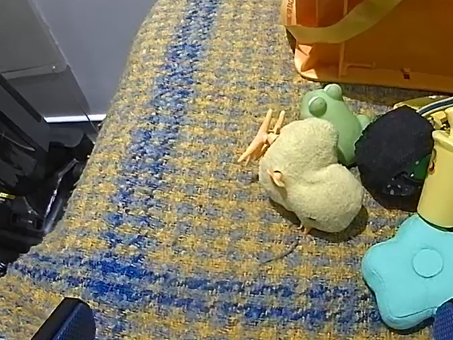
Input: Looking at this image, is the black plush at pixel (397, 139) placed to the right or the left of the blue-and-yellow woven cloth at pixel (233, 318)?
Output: right
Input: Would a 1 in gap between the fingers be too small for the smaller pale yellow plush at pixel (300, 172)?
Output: yes
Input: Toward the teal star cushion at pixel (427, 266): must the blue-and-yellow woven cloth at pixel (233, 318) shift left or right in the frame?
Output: right
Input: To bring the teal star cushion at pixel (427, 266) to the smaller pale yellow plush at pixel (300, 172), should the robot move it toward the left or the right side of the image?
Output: left
